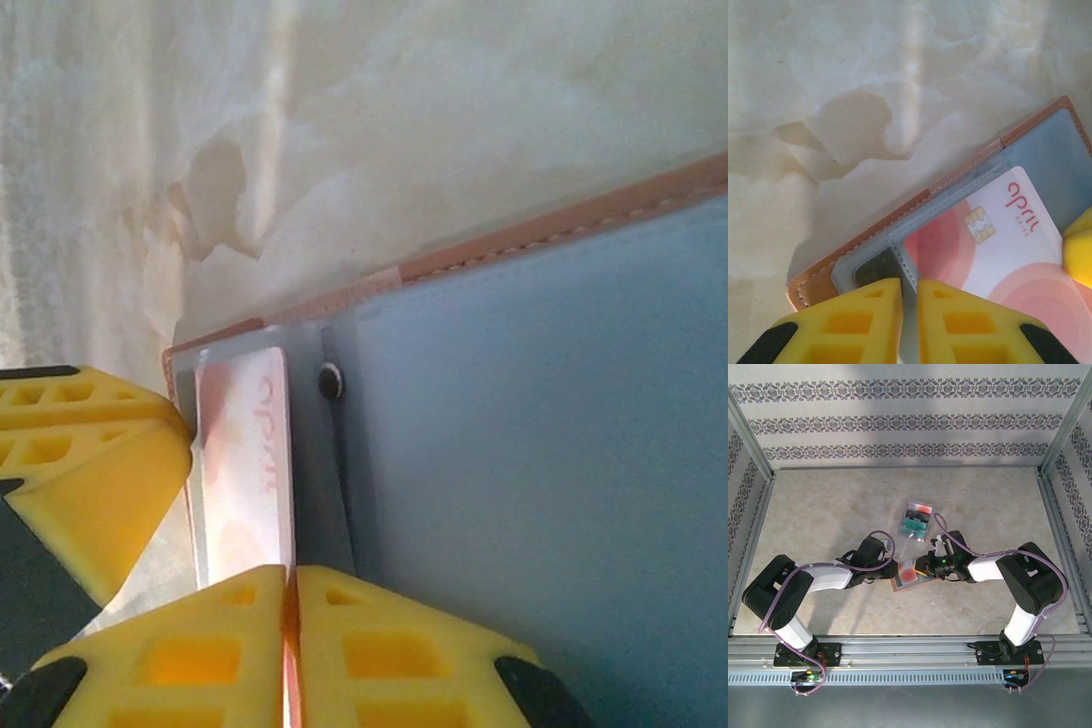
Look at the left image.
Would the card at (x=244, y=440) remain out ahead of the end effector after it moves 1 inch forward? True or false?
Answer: true
